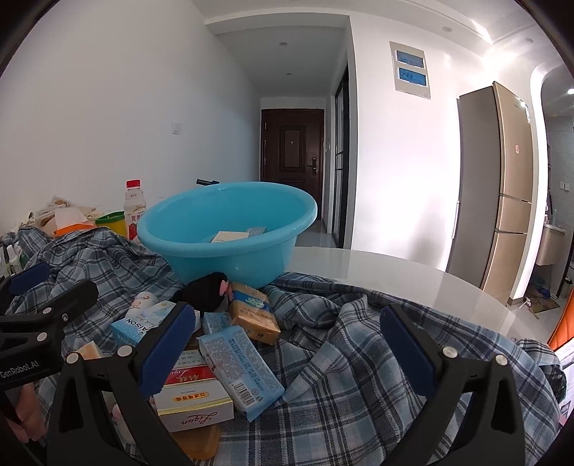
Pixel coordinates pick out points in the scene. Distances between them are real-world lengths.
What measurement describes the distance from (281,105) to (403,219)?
134.69 inches

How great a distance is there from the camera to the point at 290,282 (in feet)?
1.107

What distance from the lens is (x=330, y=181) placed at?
131.15 inches

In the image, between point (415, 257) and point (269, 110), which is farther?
point (269, 110)

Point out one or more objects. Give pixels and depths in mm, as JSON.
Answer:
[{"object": "crinkly blue wrapped packet", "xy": [240, 369], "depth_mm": 154}, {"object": "white counter", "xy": [376, 272], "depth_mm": 432}, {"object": "tan wrapped block", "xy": [255, 319], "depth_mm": 217}, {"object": "red-and-white carton", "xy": [194, 398], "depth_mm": 116}]

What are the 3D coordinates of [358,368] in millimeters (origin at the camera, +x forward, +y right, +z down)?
(179, 70, 123)

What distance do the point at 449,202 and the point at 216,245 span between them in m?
1.898

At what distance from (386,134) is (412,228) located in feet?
2.487

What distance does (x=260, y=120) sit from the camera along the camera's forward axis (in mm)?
3843

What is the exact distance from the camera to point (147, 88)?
84.9 centimetres

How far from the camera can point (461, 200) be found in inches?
53.62

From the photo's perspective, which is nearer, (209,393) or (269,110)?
(209,393)

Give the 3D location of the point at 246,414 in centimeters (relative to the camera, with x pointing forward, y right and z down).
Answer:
(13.0, -3.1, 13.6)

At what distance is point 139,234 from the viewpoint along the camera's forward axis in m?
0.264

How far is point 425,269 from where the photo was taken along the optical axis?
440mm

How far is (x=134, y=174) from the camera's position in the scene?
0.942 m

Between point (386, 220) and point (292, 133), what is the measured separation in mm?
3077

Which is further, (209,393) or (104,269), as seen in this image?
(104,269)
